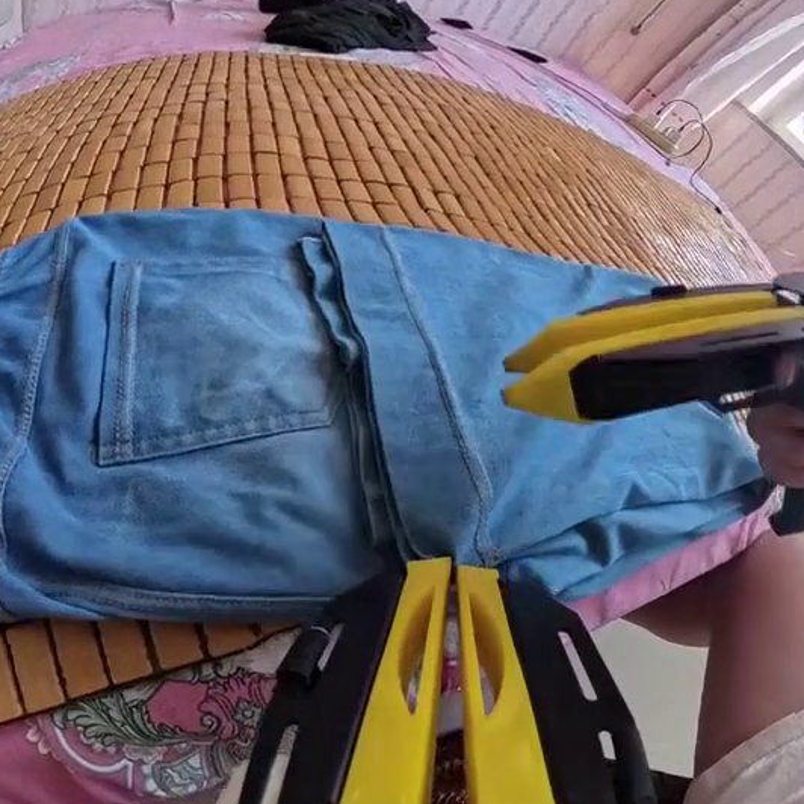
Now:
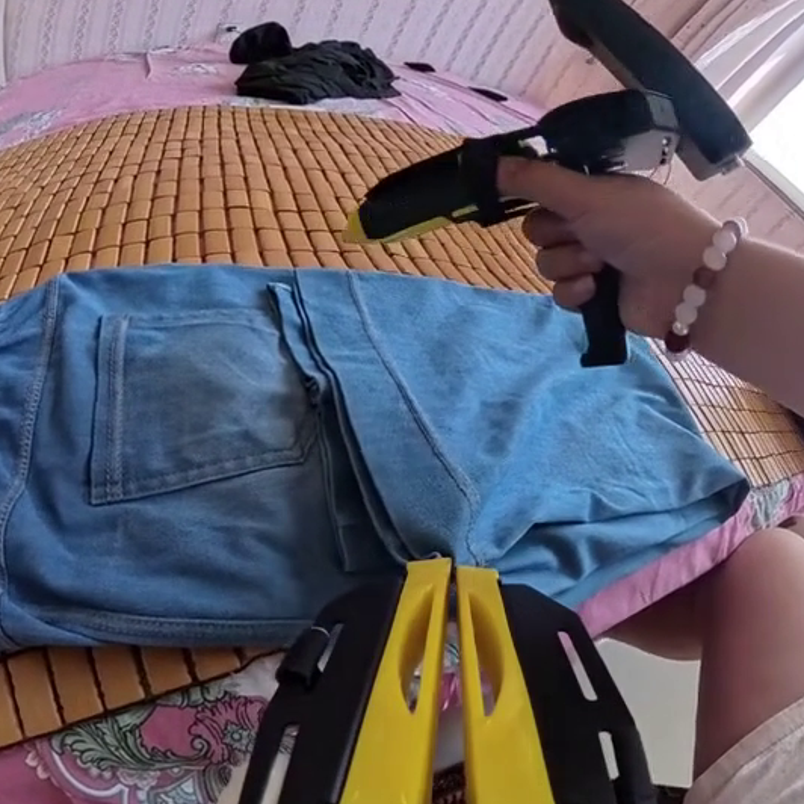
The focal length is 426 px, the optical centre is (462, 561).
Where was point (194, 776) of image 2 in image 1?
[201, 751]
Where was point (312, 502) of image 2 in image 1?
[339, 469]
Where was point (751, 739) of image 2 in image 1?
[758, 740]
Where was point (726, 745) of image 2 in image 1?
[732, 743]
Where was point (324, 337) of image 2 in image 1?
[354, 289]
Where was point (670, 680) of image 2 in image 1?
[676, 666]
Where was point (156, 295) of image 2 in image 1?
[175, 240]
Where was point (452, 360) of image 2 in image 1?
[487, 324]
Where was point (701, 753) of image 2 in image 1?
[706, 745]
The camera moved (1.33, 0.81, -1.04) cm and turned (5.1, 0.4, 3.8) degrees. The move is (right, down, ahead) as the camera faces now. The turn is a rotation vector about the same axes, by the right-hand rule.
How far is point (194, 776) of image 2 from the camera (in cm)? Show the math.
Match in image 1: (201, 751)
Lens distortion: too large to triangulate
Estimated depth ≈ 17.3 cm
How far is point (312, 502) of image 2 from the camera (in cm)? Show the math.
Match in image 1: (339, 469)
Lens distortion: small
Without the rotation = (339, 469) rotated by (-5.1, -0.4, -3.8) degrees = (333, 516)
Parallax in x = 333 - 312 = 21 px
Pixels from centre = 333 - 462 = -129 px
Depth = (focal length · move right - pixels from centre · move ahead) / parallax = (426 · 1.33 - (-129) · (-1.04)) / 21 = (566.58 - 134.16) / 21 = 432.42 / 21 = 20.6 cm
